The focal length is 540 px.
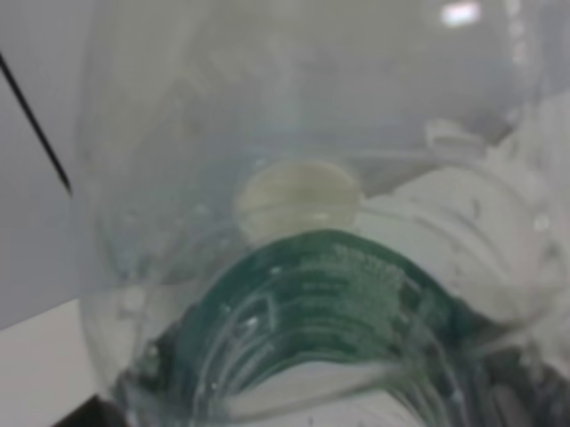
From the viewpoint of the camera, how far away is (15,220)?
35.8cm

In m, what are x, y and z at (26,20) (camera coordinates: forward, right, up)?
(0.306, -0.144, 0.106)

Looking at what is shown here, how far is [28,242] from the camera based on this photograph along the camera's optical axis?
1.198ft

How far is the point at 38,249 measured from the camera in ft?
1.207

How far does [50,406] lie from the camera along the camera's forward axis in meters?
0.312

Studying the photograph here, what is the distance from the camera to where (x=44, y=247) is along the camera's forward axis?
1.209 ft

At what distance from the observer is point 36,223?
0.361 m

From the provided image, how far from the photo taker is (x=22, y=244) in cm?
36.6

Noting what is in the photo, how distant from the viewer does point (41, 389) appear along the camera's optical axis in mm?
322

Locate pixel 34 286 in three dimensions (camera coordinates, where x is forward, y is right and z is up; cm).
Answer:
(37.7, -17.2, -5.3)
